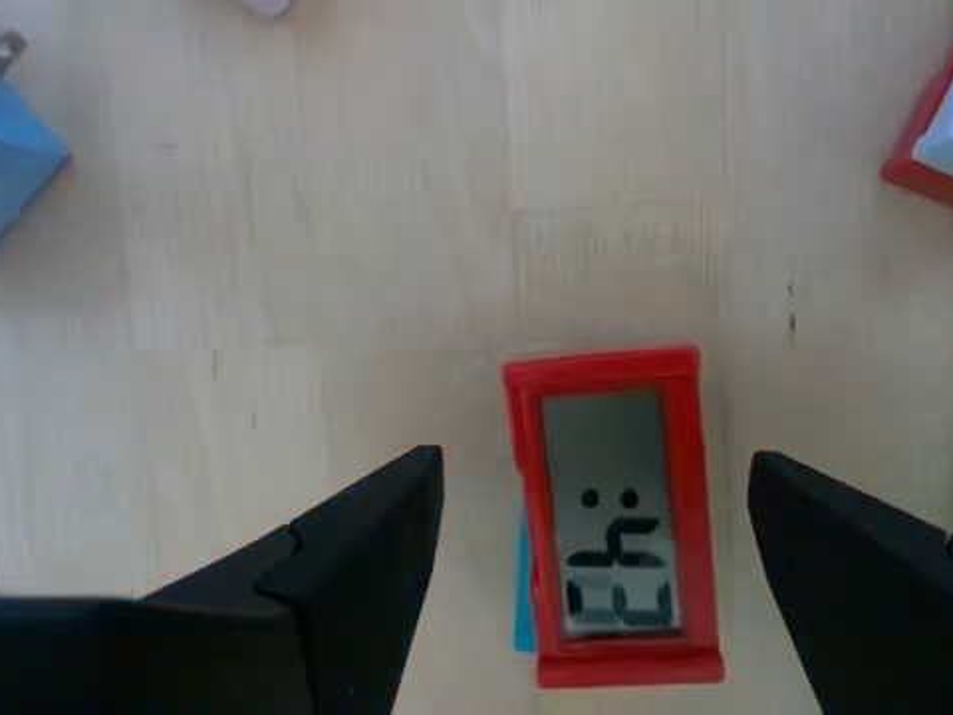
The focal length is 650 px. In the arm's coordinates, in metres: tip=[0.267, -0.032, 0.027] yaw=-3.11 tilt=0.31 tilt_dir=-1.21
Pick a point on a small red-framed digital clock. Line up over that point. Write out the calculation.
Small red-framed digital clock: pixel (612, 513)
Going straight down, the gripper lands at: (594, 466)
Error right in the image: about 0.004 m
Error up in the image: about -0.009 m
Image right, in the arm's axes = (cos(yaw), sin(yaw)) = (cos(-3.11), sin(-3.11)) = (-1.000, -0.032)
Image up, in the arm's axes = (-sin(yaw), cos(yaw)) = (0.032, -1.000)
Move = error right * image right + error up * image up = 0.004 * (-1.000, -0.032) + (-0.009) * (0.032, -1.000) = (-0.004, 0.009) m
Target = tip + move = (0.267, -0.032) + (-0.004, 0.009) = (0.263, -0.023) m
Length of the move = sqrt((-0.004)^2 + 0.009^2) = 0.010 m
Lined up to begin with (within 0.02 m)? 0.010 < 0.02, so yes
